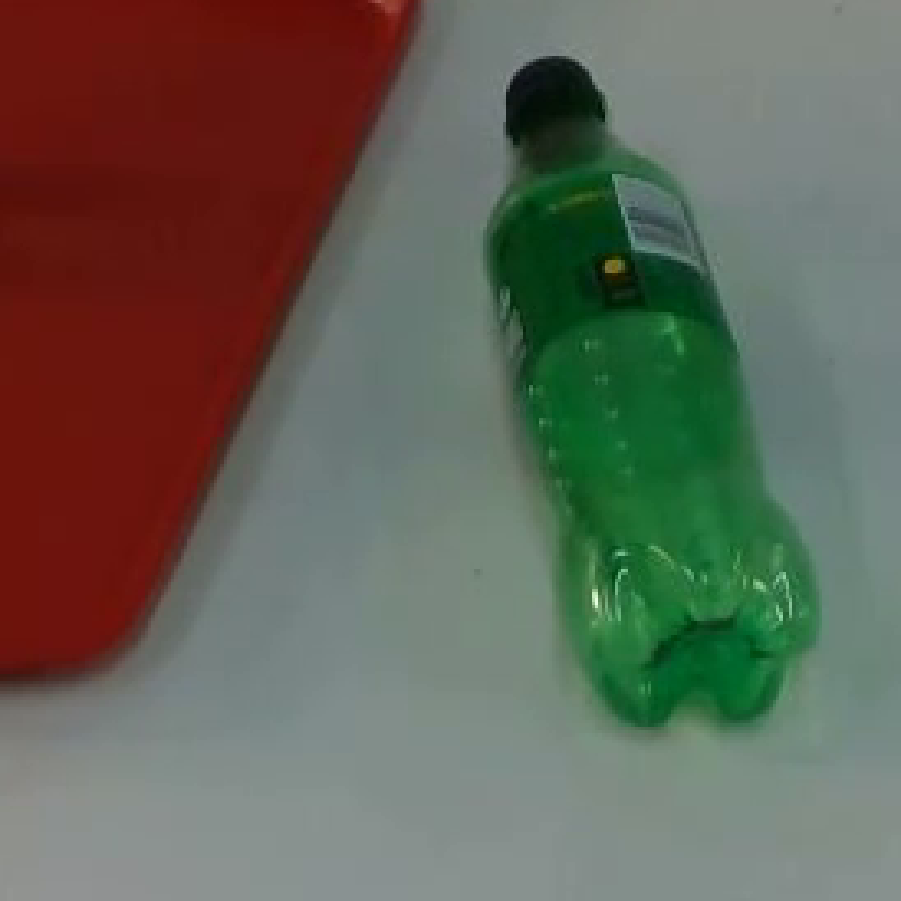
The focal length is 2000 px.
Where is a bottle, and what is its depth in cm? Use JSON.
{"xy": [685, 573], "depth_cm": 46.6}
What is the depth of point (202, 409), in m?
0.57
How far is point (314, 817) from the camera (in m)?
0.48
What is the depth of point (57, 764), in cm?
49.5
